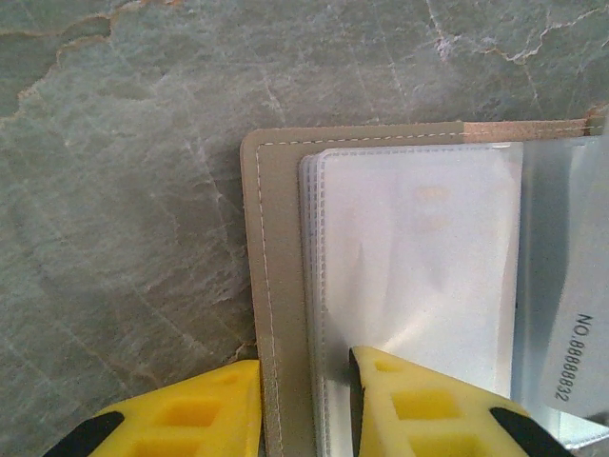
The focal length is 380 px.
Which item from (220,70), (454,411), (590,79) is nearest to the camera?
(454,411)

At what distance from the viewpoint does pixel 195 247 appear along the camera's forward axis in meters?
0.091

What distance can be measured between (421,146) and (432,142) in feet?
0.040

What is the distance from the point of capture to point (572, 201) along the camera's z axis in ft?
0.346

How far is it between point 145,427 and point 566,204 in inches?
4.64

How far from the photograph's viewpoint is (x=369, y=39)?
9.7 centimetres

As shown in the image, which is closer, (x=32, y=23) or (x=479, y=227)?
(x=32, y=23)

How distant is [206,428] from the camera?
0.197ft

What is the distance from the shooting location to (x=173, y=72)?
0.280 ft

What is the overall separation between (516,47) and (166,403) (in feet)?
0.423

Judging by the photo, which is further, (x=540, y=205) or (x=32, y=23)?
(x=540, y=205)

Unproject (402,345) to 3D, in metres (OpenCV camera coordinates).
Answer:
(0.027, 0.031, 0.099)

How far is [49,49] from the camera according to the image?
0.079 m

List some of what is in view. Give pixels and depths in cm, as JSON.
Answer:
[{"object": "card holder", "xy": [278, 286], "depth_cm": 9.2}, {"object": "table", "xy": [124, 190], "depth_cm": 8.5}]

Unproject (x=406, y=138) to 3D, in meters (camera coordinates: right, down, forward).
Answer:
(0.028, -0.024, 0.098)

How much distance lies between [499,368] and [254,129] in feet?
0.324

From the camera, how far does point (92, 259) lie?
0.278 feet

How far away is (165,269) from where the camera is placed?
3.51 inches
